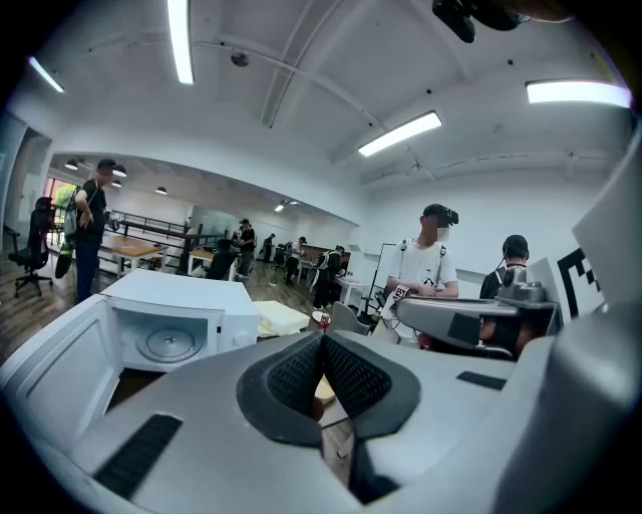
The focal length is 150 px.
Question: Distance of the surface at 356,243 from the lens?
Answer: 3.78 meters

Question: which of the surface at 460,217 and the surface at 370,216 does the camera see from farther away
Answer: the surface at 370,216

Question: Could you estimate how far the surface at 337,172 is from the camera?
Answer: 3.19 meters

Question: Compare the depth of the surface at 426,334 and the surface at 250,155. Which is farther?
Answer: the surface at 250,155

